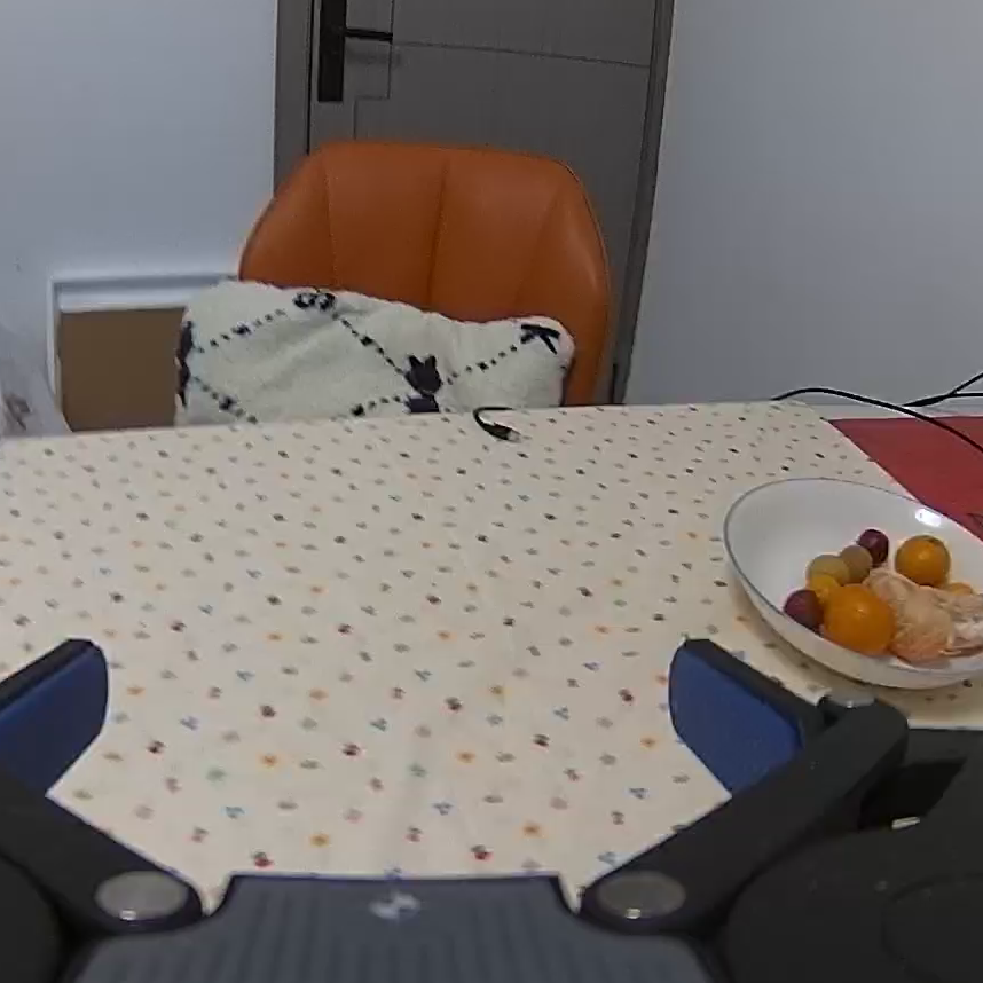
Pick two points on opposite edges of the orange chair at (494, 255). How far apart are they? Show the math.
True size ≈ 46.8 cm
Edge pixels: (287, 176), (615, 302)
Apparent size = √((615 - 287)² + (302 - 176)²) = 351 px
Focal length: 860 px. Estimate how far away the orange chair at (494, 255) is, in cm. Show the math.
Depth = focal length · true size / apparent size = 860 · 46.8 / 351 = 114.7 cm
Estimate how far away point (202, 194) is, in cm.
176.8
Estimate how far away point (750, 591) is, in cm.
43.4
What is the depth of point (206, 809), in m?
0.34
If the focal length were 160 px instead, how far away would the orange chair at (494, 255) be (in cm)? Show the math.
Depth = focal length · true size / apparent size = 160 · 46.8 / 351 = 21.3 cm
